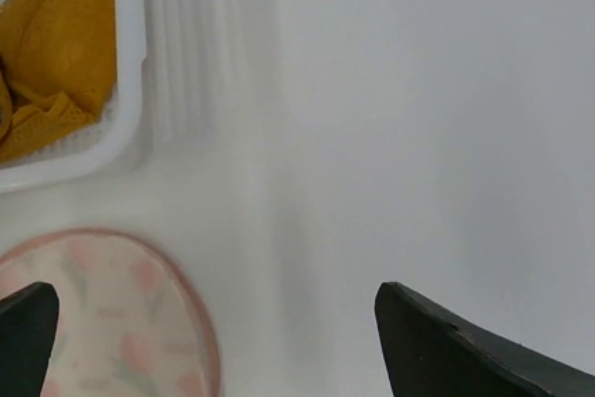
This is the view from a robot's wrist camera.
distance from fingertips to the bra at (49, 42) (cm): 32.7
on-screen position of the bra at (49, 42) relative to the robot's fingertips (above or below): above
